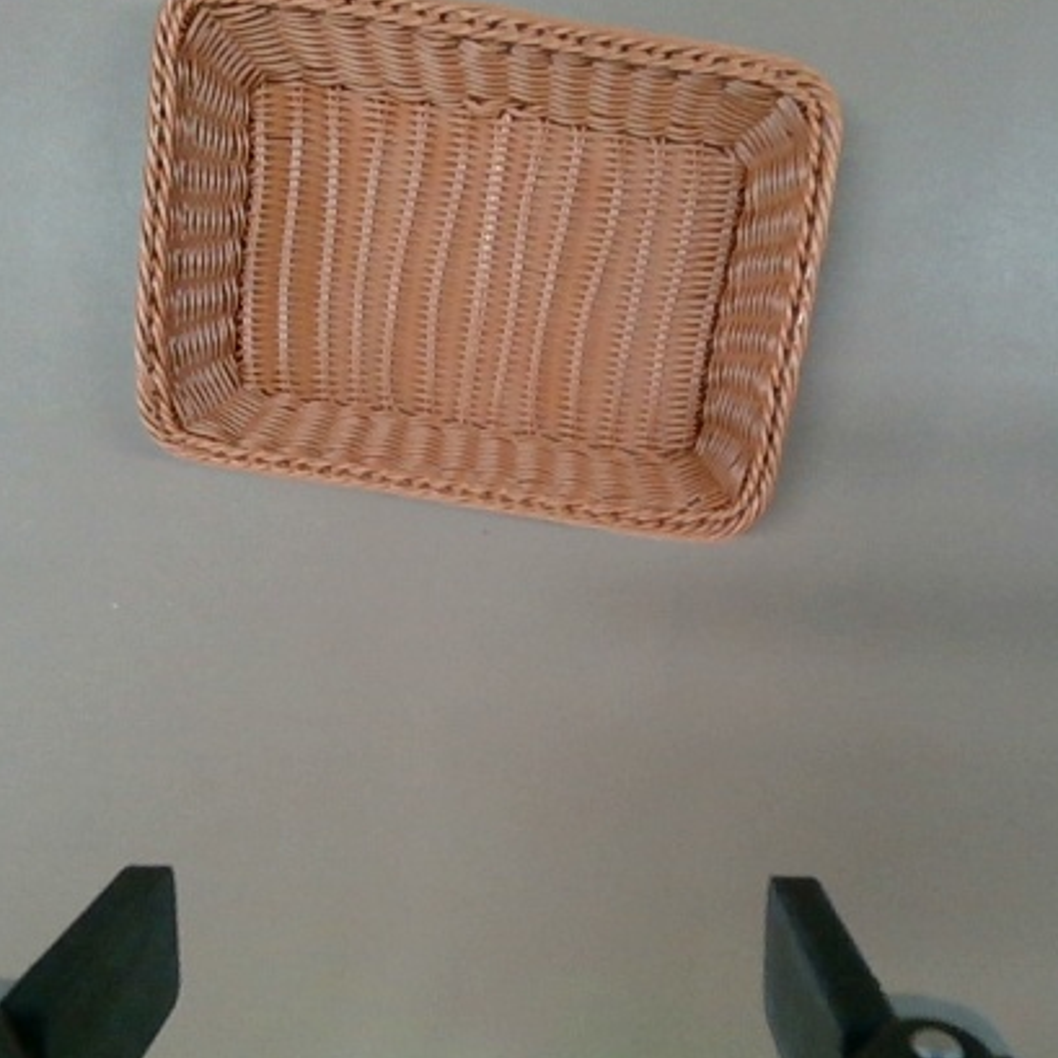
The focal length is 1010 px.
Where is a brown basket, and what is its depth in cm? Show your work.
Location: (479, 254)
Opposite edges: (145, 201), (806, 310)
Apparent span = √((806 − 145)² + (310 − 201)²) = 670 px
Physical span ≈ 34.3 cm
Distance from the camera = focal length × physical span / apparent span = 1010 × 34.3 / 670 = 51.7 cm
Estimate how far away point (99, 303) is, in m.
0.577
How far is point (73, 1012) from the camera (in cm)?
11.7
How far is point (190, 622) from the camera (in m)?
0.622
